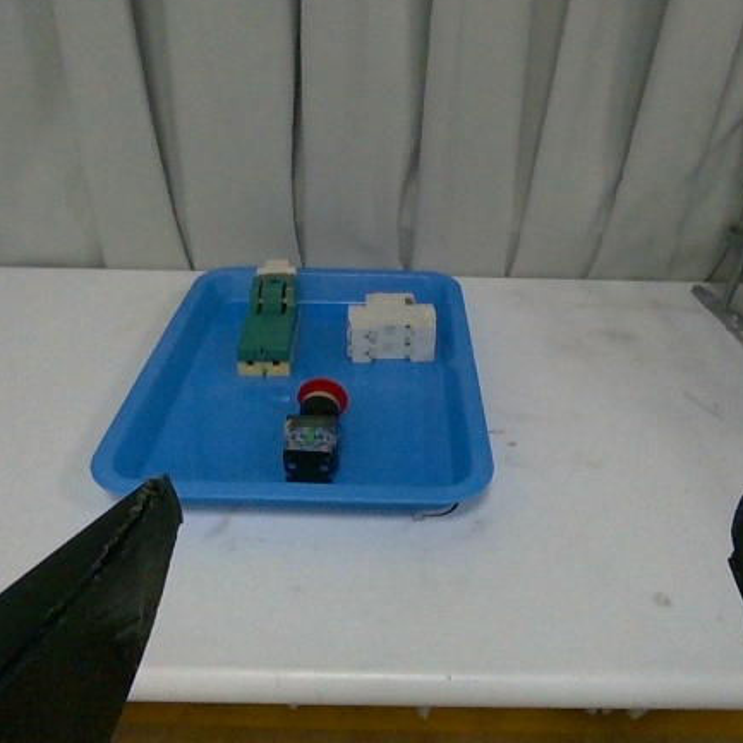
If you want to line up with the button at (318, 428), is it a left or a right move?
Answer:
The answer is left.
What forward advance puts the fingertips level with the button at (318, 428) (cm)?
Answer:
31.1 centimetres ahead.
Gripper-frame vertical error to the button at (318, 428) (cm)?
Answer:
The gripper should go 22.6 centimetres down.
